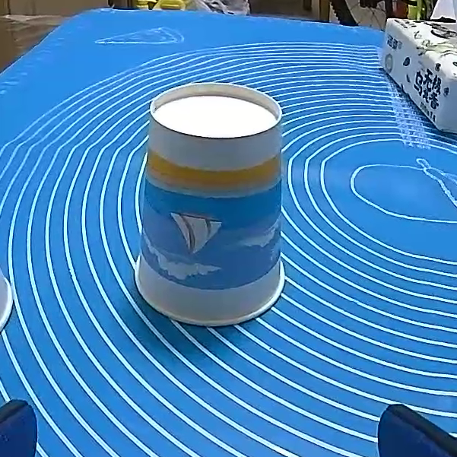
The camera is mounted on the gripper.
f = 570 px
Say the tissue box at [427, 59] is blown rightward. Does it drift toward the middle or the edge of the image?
the edge
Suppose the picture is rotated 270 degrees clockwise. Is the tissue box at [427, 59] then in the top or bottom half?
top
